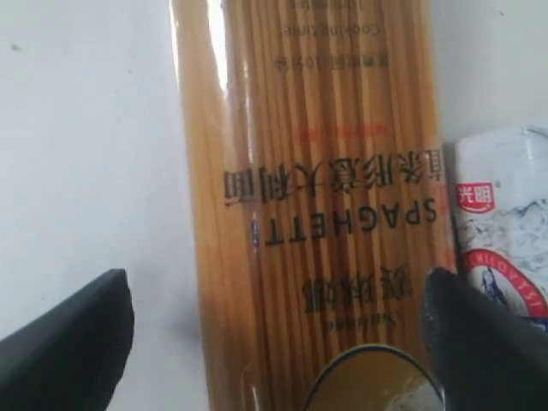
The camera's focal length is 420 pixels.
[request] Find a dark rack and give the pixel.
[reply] No dark rack in view, so I can't say.
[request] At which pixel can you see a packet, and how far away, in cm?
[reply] (325,171), 12.8 centimeters
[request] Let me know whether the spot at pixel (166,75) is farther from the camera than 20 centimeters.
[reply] No.
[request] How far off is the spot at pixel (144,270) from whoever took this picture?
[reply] 13.6 centimeters.
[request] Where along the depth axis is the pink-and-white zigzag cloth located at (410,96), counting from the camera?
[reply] This image doesn't seem to have a pink-and-white zigzag cloth in it.
